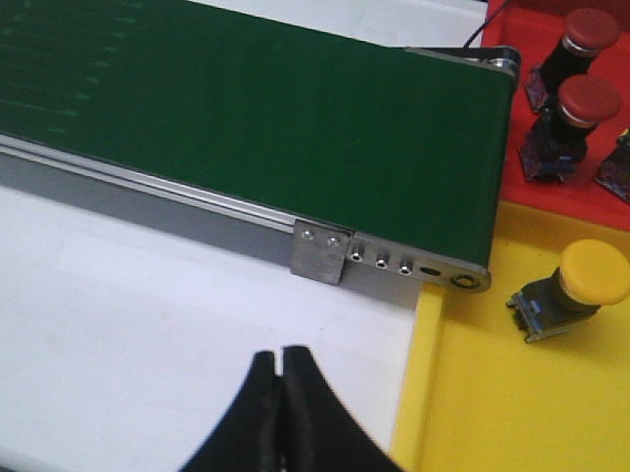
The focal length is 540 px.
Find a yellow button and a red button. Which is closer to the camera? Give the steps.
Yellow button: at (597, 273), depth ~ 29.3 cm
Red button: at (592, 29), depth ~ 38.2 cm
Depths: 29.3 < 38.2
Closer: yellow button
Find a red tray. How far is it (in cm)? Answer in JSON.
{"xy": [530, 26], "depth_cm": 49.6}
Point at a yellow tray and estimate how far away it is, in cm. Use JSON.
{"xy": [516, 430], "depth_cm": 32.7}
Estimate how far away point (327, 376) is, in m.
0.343
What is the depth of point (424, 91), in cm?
36.2
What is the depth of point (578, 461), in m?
0.319
